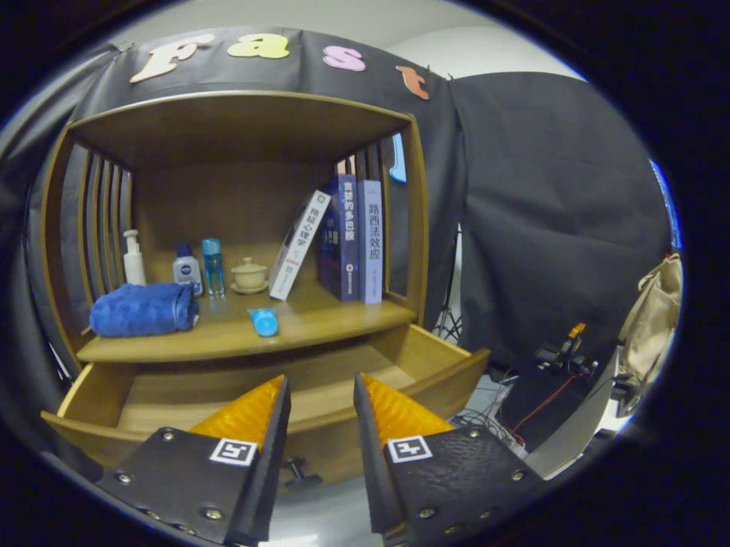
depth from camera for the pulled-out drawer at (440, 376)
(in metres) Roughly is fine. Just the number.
0.24
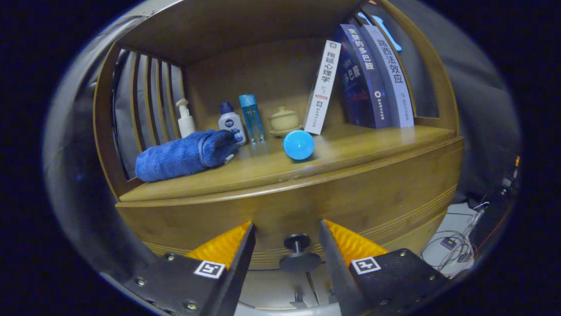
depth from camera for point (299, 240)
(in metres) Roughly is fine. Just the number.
0.14
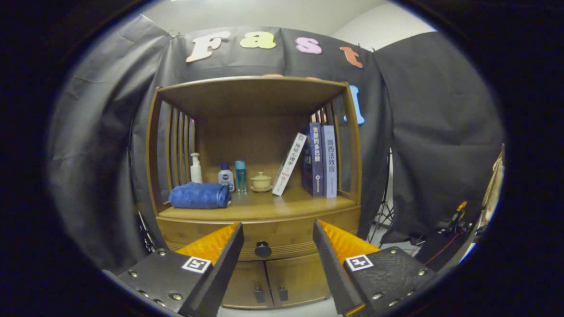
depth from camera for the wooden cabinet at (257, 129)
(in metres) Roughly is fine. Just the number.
0.69
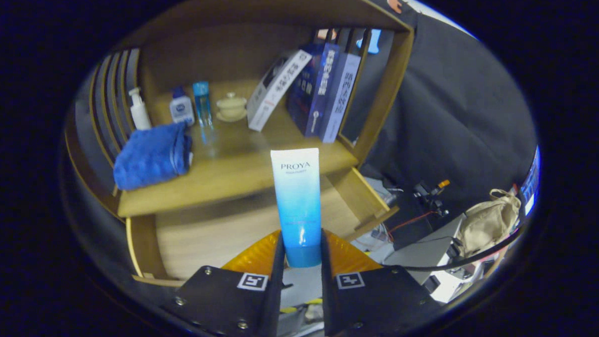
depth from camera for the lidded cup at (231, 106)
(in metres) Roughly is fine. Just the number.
0.36
